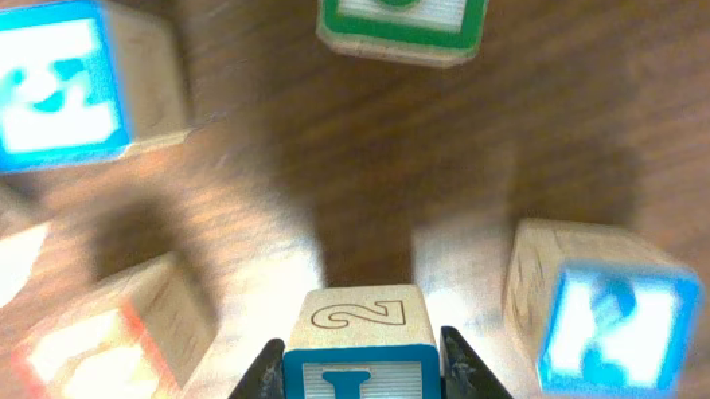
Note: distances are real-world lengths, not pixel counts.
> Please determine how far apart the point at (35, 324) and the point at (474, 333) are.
About 13.7 cm
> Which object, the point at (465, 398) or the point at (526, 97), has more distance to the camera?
The point at (526, 97)
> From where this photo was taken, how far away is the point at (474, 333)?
About 12.9 cm
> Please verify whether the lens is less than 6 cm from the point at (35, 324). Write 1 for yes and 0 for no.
0
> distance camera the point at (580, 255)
About 9.5 cm
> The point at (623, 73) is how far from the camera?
About 11.0 cm
